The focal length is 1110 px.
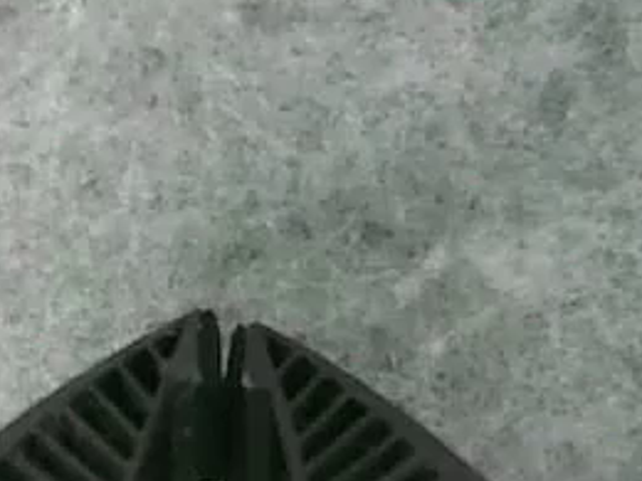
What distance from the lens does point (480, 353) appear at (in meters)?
0.14

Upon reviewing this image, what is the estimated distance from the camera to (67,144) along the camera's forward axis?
0.14 meters

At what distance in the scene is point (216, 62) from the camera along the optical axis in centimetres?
13.9

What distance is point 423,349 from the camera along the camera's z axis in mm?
138

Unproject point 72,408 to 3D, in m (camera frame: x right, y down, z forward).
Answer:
(-0.025, 0.017, 0.112)

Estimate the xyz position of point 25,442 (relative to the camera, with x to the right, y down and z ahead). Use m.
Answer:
(-0.028, 0.019, 0.106)

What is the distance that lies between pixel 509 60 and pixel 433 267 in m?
0.03

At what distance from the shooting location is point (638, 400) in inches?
5.46

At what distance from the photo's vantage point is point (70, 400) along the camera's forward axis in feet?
0.37

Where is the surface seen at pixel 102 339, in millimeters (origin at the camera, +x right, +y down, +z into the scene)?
(-27, 12, 137)

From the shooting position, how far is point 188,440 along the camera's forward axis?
11.7 cm

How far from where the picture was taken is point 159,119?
0.14 meters

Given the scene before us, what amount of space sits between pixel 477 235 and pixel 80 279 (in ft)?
0.16

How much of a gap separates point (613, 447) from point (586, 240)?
0.03 meters

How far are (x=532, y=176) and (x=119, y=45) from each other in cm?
5.4

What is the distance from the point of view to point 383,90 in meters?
0.14

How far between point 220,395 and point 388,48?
0.159 feet
